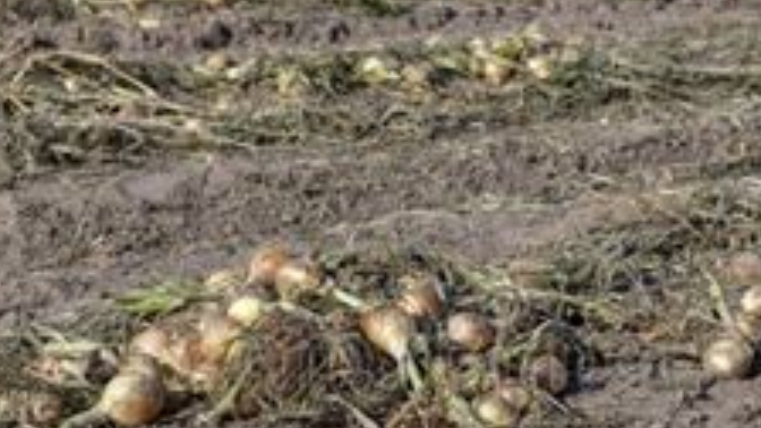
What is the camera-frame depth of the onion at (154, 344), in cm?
421.5
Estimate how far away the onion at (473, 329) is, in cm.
422.3
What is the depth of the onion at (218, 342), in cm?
413.3
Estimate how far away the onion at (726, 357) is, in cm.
425.0
